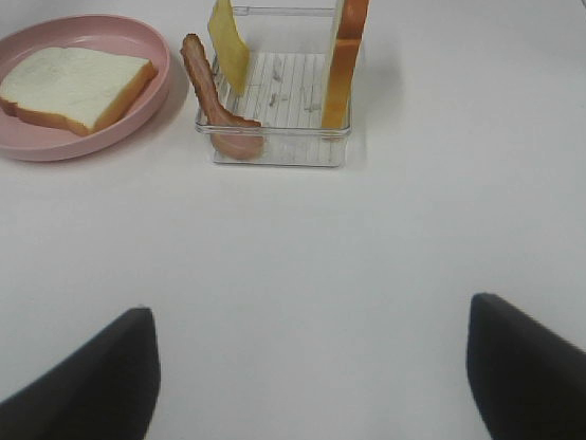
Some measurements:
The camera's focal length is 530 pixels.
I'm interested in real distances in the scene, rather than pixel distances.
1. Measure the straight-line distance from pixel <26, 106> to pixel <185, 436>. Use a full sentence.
As the crow flies, pixel <26, 106> to pixel <185, 436> is 33.9 cm.
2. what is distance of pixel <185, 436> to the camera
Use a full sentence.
Relative to the camera, pixel <185, 436> sits at a depth of 33.9 cm.
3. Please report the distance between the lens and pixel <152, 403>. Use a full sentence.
Along the camera's viewing axis, pixel <152, 403> is 11.8 cm out.
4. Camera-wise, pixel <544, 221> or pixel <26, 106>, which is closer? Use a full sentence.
In the depth comparison of pixel <544, 221> and pixel <26, 106>, the closer one is pixel <544, 221>.
